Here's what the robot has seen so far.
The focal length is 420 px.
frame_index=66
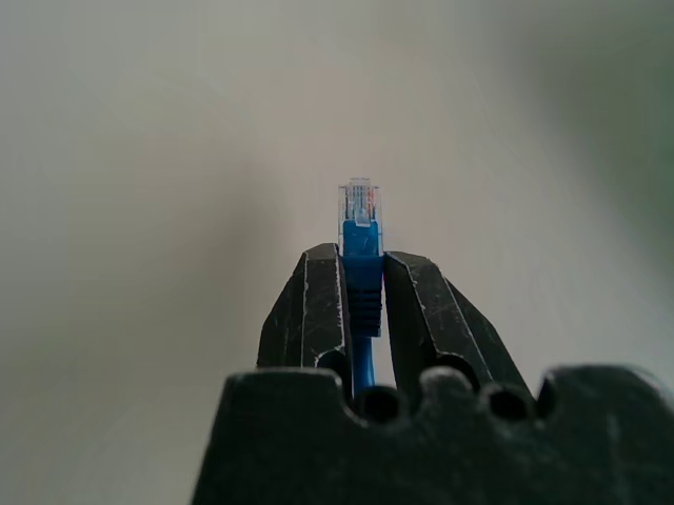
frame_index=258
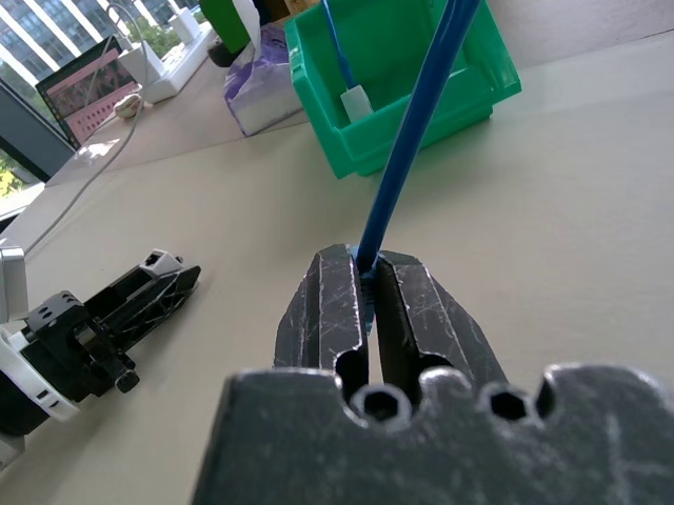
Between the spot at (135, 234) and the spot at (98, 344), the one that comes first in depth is the spot at (98, 344).
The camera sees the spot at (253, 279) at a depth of 281 millimeters.
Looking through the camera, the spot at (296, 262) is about 273 millimeters away.
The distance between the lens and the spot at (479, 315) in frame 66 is 71 millimeters.
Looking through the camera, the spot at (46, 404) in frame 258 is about 224 millimeters away.
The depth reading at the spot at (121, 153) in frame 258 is 621 millimeters.
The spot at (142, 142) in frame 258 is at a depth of 600 millimeters.
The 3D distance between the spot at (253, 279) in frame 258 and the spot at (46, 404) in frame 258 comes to 134 millimeters.
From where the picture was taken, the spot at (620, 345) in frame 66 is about 142 millimeters away.
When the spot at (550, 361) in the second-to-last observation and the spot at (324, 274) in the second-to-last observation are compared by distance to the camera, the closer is the spot at (324, 274) in the second-to-last observation.
